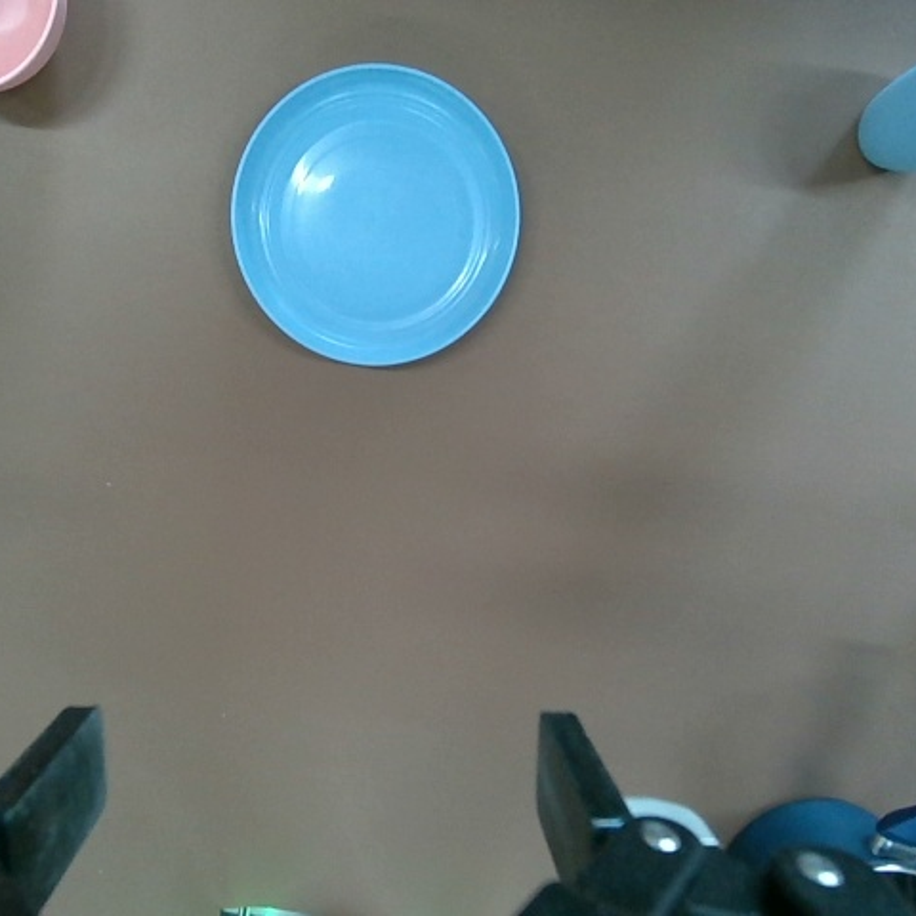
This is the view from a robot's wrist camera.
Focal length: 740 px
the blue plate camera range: 52 cm
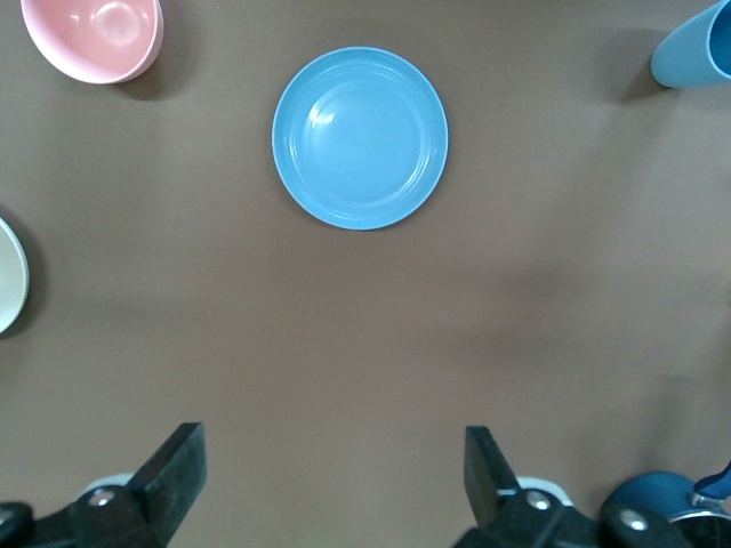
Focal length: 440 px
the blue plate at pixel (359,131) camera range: 52 cm
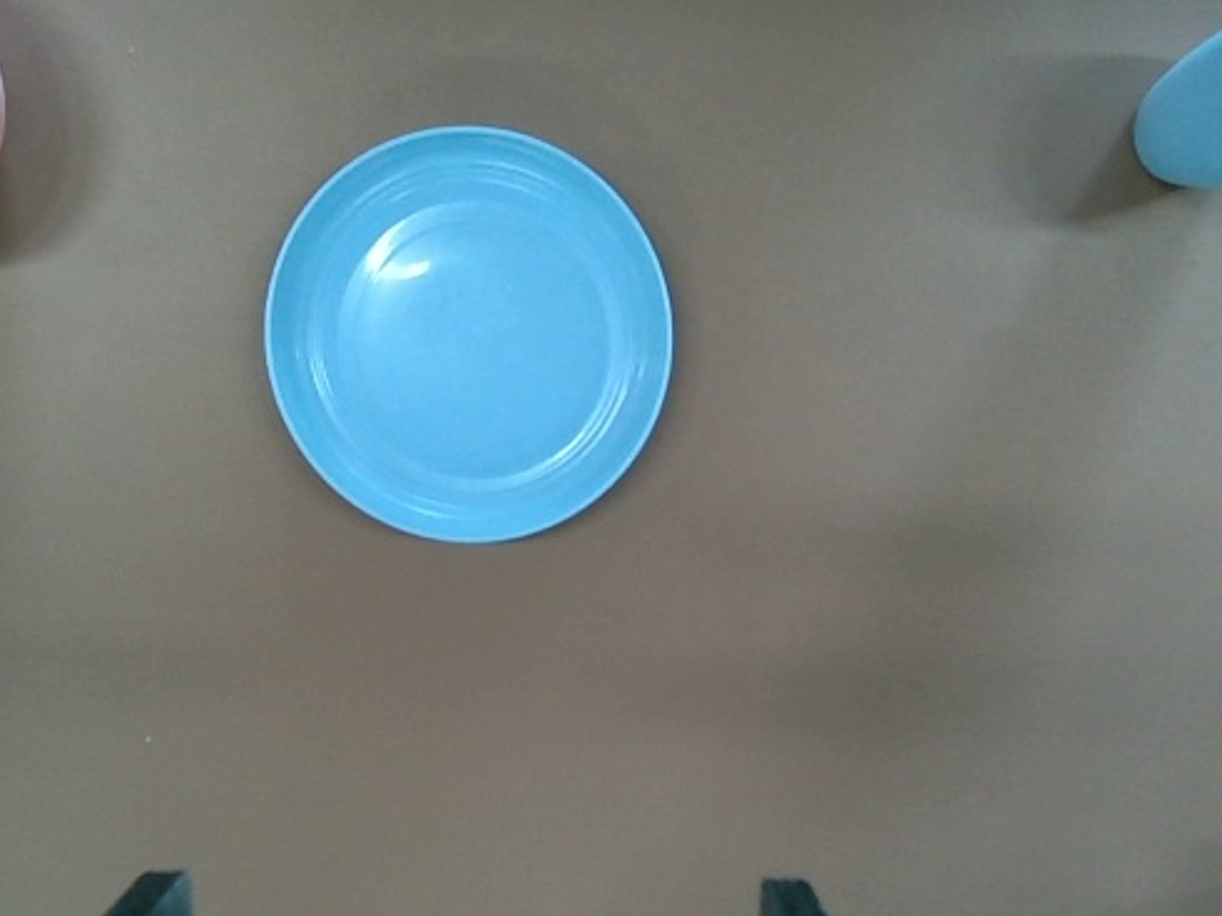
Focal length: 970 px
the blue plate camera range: 49 cm
